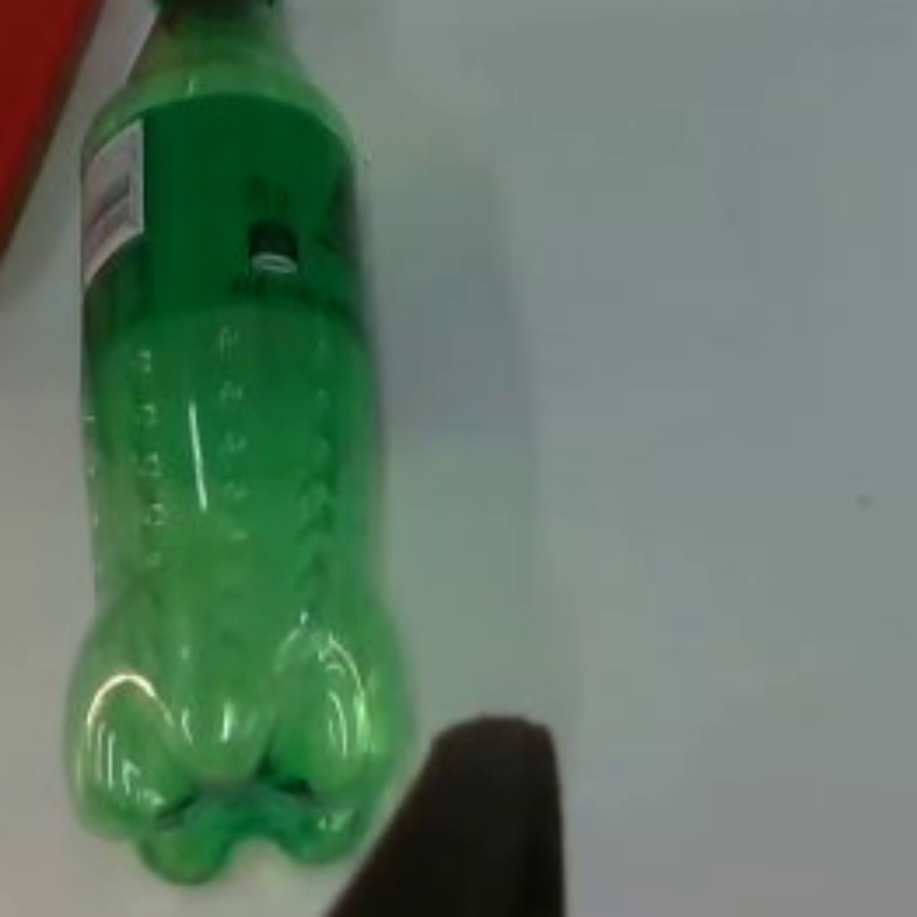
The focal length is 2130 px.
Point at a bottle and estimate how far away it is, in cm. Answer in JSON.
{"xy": [239, 694], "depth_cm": 38.1}
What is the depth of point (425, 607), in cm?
44.0
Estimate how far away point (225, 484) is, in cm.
39.9
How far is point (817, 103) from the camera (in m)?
0.53
